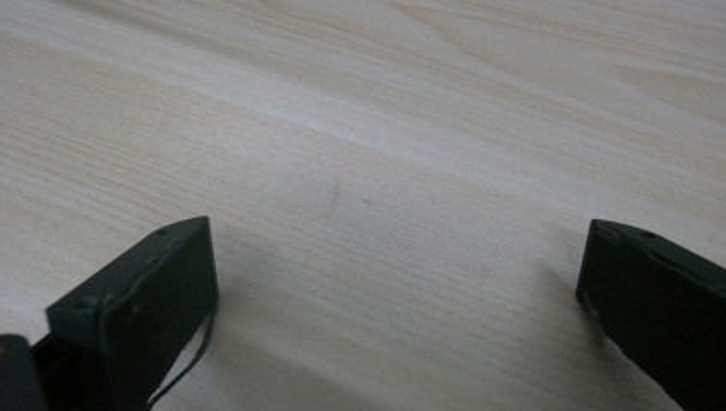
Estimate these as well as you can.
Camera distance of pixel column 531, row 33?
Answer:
14.4 cm.
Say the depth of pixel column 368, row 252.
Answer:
10.5 cm.
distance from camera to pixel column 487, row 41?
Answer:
14.2 cm.
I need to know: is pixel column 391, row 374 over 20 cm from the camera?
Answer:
No.
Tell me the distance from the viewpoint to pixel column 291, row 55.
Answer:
13.9 cm.
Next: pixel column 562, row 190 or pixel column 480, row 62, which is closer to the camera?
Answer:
Pixel column 562, row 190.
